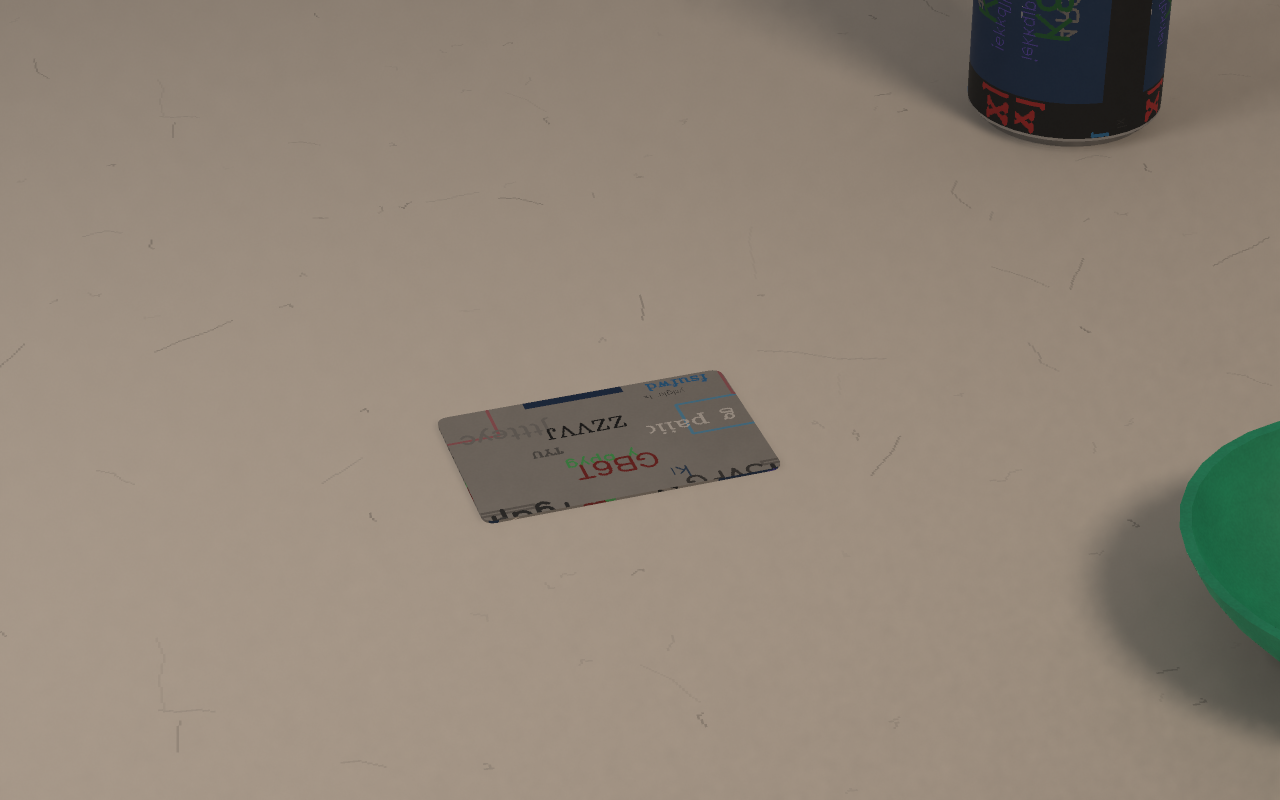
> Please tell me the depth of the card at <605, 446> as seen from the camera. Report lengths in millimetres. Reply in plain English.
Along the camera's viewing axis, the card at <605, 446> is 776 millimetres out.
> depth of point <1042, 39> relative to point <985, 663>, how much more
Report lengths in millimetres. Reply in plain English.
Point <1042, 39> sits deeper in the scene than point <985, 663>, by 213 millimetres.
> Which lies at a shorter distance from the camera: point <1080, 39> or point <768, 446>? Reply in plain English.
In the depth comparison of point <1080, 39> and point <768, 446>, the closer one is point <768, 446>.
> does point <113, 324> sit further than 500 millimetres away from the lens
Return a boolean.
true
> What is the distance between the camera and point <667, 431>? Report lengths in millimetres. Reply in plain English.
The distance from the camera to point <667, 431> is 782 millimetres.
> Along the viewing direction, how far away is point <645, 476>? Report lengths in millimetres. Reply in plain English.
The distance from the camera to point <645, 476> comes out to 763 millimetres.
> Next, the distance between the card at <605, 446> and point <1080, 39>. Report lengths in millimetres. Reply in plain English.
The actual distance between the card at <605, 446> and point <1080, 39> is close to 239 millimetres.
